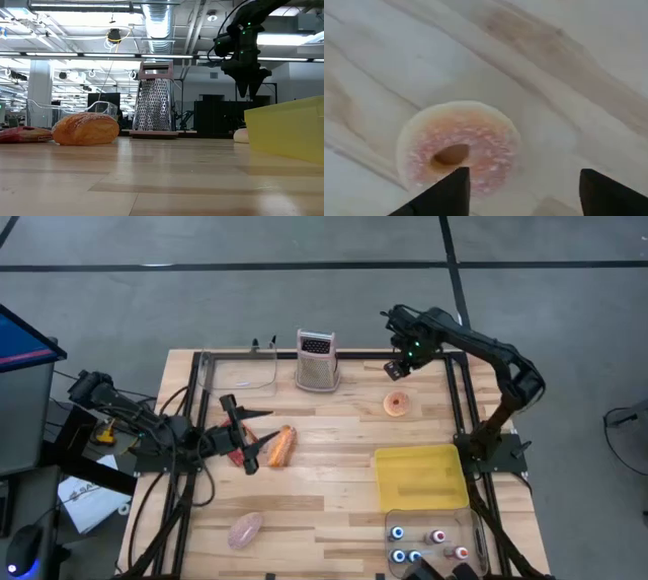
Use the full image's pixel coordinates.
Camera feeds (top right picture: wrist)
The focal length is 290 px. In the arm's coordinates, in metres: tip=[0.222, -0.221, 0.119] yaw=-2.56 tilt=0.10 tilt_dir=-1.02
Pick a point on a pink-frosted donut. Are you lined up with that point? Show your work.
Pink-frosted donut: pixel (458, 147)
Where the gripper would land: (511, 112)
Gap right in the image ≈ -0.040 m
Gap up in the image ≈ -0.018 m
Image right, in the arm's axes = (cos(yaw), sin(yaw)) = (cos(-2.56), sin(-2.56)) = (-0.836, -0.549)
Image up, in the arm's axes = (-sin(yaw), cos(yaw)) = (0.549, -0.836)
Move = gap right × image right + gap up × image up = -0.040 × (-0.836, -0.549) + (-0.018) × (0.549, -0.836) = (0.024, 0.037) m
Target = tip + move = (0.222, -0.221) + (0.024, 0.037) = (0.246, -0.184) m
Length of the move = √(0.024² + 0.037²) = 0.044 m
Lined up (within 0.02 m)? 0.044 ≥ 0.02, so no
